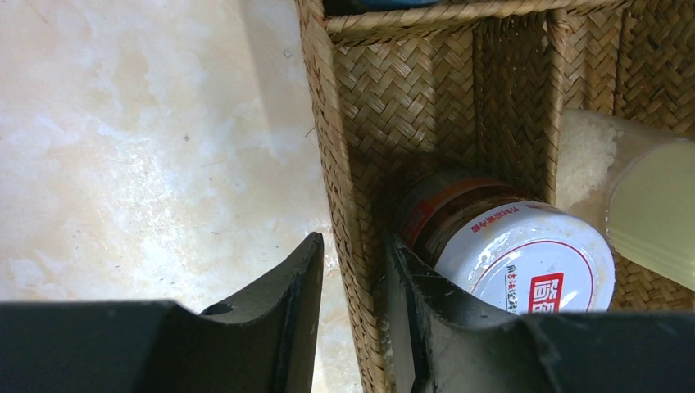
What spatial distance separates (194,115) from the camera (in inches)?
6.69

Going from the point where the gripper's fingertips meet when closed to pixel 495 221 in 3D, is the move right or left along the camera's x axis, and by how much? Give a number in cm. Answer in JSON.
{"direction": "right", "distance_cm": 4.5}

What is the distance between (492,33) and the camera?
161mm

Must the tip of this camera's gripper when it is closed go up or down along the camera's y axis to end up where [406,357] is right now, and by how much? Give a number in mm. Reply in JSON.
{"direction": "down", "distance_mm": 22}

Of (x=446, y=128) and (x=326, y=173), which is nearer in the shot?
(x=326, y=173)

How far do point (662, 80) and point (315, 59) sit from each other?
174mm

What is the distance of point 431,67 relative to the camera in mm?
181

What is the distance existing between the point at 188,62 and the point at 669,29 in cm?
22.5

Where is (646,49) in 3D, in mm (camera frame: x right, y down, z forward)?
(148, -75, 177)

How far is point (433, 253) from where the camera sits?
0.121 meters

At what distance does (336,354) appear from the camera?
0.226 m

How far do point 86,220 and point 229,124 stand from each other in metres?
0.088

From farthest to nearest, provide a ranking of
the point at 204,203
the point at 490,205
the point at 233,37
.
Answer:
the point at 204,203 → the point at 233,37 → the point at 490,205

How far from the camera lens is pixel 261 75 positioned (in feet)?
0.556

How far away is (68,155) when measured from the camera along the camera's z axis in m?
0.166

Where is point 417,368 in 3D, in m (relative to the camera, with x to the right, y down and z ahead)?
(0.014, 0.037, 0.076)

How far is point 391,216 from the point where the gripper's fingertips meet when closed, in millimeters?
30

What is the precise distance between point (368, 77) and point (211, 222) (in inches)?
4.36

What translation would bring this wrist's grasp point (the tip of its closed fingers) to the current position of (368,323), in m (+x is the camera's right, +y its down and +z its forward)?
(0.006, 0.035, 0.003)

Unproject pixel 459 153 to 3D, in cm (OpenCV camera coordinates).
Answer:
(5.9, -2.4, 19.7)

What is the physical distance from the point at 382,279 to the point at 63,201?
15.9 centimetres

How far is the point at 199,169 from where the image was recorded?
17.8 cm

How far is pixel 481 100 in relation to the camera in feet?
0.603

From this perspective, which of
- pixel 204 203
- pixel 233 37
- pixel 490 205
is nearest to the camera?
pixel 490 205

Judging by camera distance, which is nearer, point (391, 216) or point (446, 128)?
point (391, 216)

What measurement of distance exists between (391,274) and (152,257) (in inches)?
5.41
